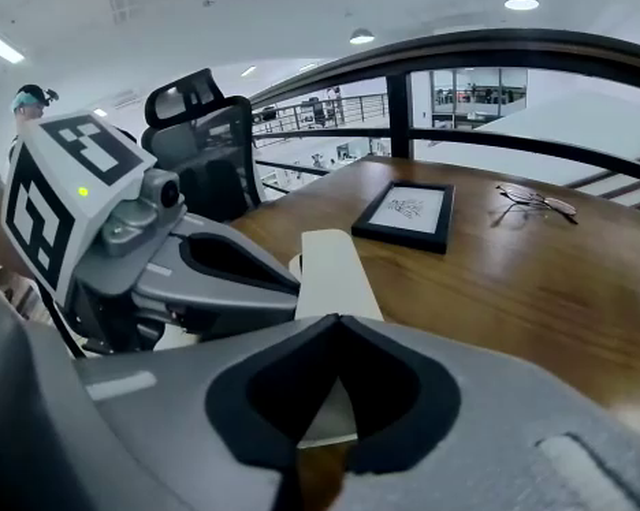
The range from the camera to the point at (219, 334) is 118 mm.
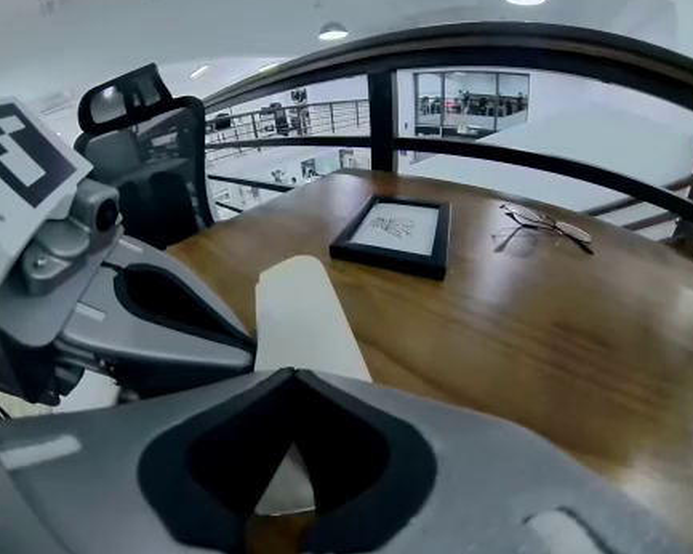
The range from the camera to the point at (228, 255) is 263 mm.
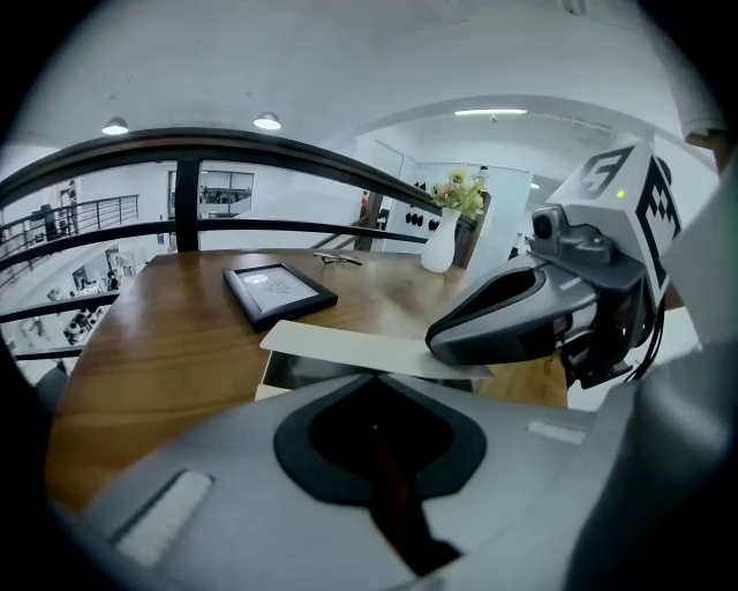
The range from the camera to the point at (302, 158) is 389 mm.
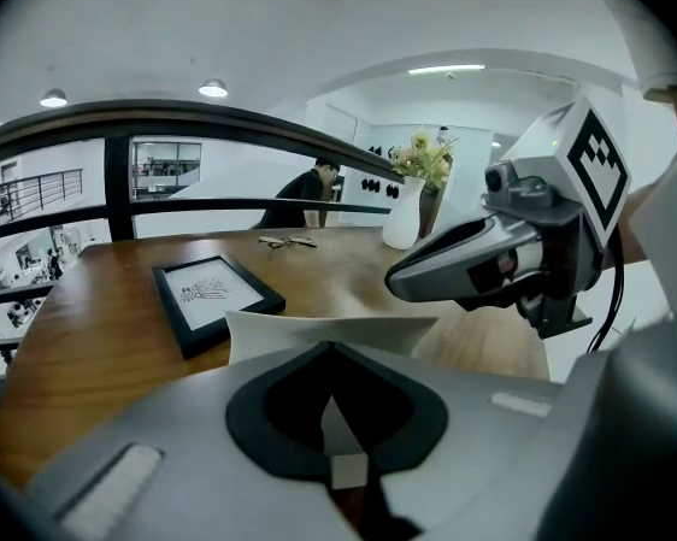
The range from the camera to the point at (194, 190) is 1386 mm.
